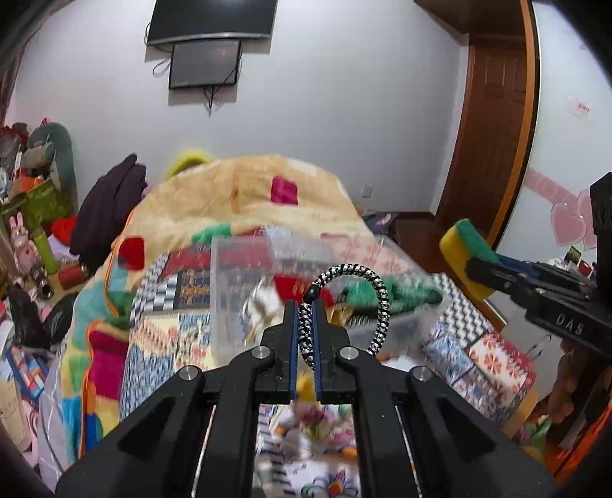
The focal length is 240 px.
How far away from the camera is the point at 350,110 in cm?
139.3

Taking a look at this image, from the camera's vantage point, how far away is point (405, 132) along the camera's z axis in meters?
1.609

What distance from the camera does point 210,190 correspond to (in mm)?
612

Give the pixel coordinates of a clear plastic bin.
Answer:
(245,291)

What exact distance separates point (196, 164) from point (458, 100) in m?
2.263

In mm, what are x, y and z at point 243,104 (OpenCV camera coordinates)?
(-374, -841, 1173)

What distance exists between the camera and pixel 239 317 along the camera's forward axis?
26.5 centimetres

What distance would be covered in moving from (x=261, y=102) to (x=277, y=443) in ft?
4.903

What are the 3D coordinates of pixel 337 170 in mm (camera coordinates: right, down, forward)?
(225, -552, 1627)

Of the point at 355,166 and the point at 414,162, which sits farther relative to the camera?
the point at 414,162

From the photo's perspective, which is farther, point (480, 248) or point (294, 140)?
point (294, 140)

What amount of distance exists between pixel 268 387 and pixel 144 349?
217mm

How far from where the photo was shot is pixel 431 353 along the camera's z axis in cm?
25.2

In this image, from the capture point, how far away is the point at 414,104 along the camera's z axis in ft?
4.874

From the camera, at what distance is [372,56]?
1187mm

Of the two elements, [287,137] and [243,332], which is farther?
[287,137]

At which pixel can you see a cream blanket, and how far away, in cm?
(230, 192), 62.2 cm

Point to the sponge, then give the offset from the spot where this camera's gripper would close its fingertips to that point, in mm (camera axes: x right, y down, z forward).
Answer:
(465, 245), offset (120, -36, 18)

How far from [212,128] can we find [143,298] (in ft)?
4.114

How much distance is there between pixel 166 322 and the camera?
0.768 feet
